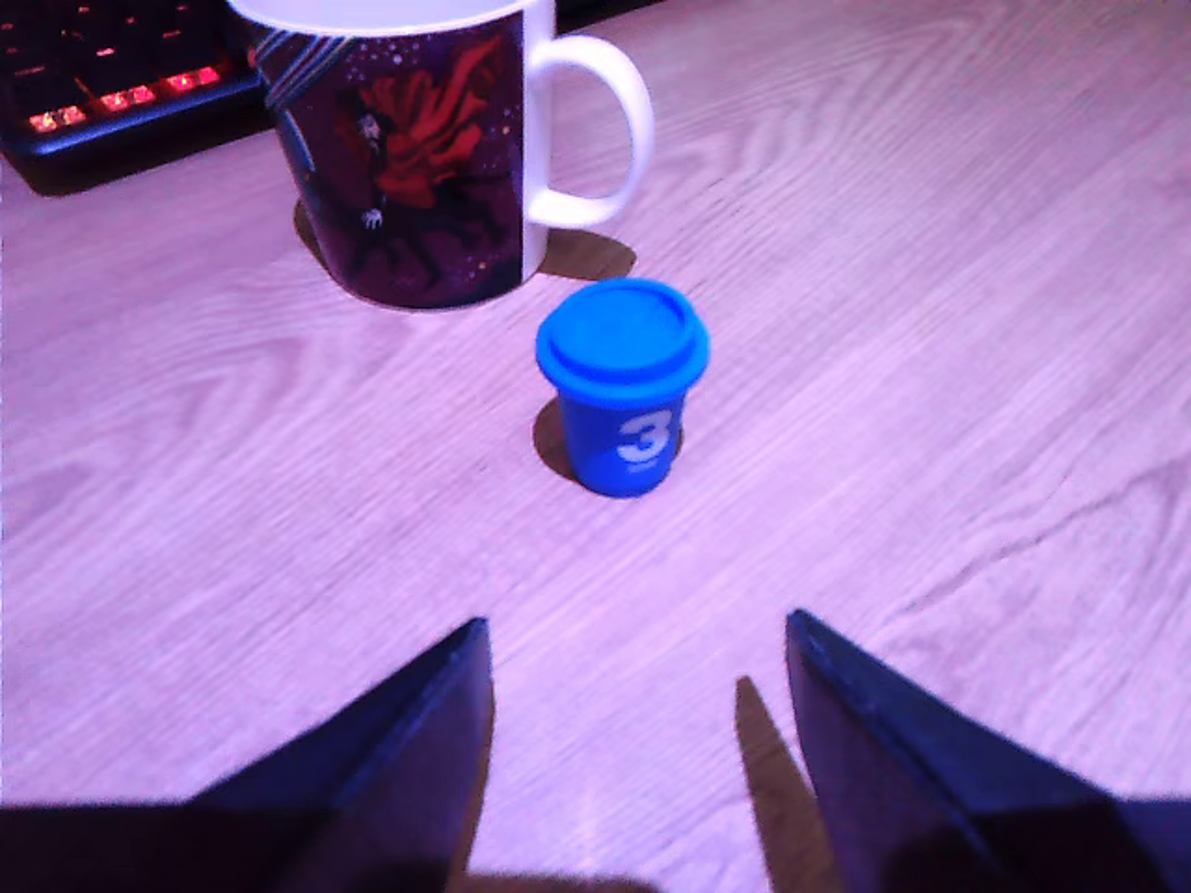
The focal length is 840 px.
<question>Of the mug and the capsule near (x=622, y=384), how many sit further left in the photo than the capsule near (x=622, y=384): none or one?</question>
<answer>One</answer>
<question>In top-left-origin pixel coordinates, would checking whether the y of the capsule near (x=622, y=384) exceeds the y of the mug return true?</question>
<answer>Yes</answer>
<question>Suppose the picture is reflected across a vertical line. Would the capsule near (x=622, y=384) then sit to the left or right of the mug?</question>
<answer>Left</answer>
